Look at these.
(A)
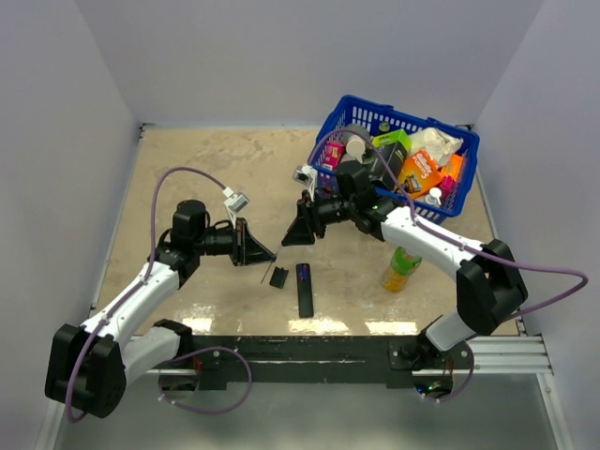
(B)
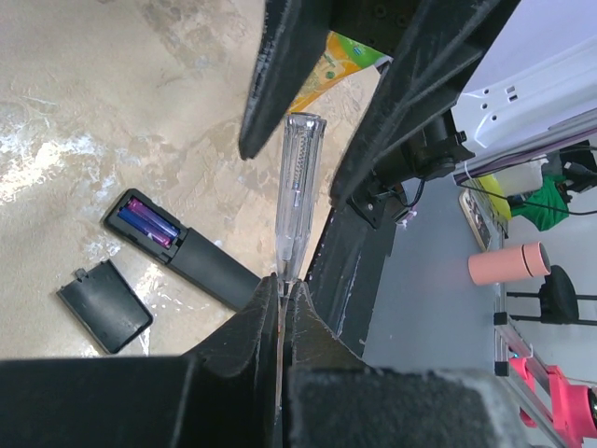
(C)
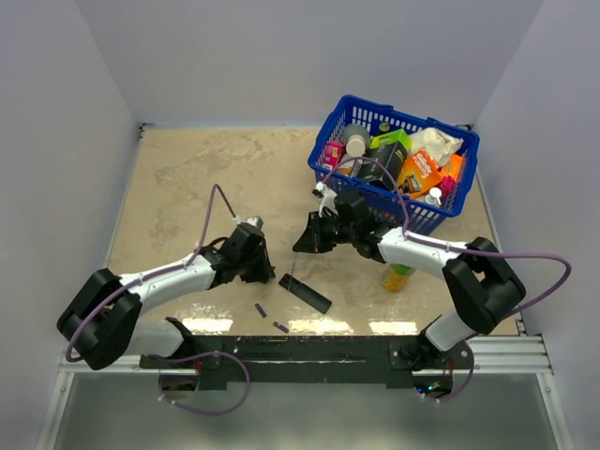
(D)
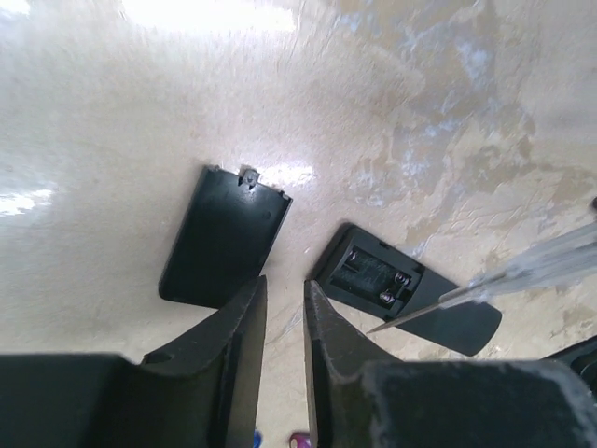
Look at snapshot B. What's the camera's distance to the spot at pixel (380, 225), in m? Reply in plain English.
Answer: The range from the camera to the spot at pixel (380, 225) is 0.53 m.
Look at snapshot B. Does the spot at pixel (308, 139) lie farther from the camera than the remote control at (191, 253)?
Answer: nope
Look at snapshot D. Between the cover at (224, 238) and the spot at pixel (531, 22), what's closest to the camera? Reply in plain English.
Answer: Checking the cover at (224, 238) against the spot at pixel (531, 22), the one with less depth is the cover at (224, 238).
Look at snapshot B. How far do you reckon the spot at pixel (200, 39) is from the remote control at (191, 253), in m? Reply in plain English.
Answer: The vector from the spot at pixel (200, 39) to the remote control at (191, 253) has a length of 0.24 m.
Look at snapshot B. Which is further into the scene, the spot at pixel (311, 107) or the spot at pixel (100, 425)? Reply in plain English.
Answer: As for the spot at pixel (311, 107) and the spot at pixel (100, 425), the farther away is the spot at pixel (311, 107).
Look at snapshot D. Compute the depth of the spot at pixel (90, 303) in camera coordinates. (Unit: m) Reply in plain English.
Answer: Seen from the camera, the spot at pixel (90, 303) lies at a depth of 0.14 m.
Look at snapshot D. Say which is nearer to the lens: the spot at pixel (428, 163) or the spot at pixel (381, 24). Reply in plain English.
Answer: Measured from the camera, the closer of the spot at pixel (428, 163) and the spot at pixel (381, 24) is the spot at pixel (381, 24).
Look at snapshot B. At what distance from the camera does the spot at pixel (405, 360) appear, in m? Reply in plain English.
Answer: The depth of the spot at pixel (405, 360) is 0.49 m.
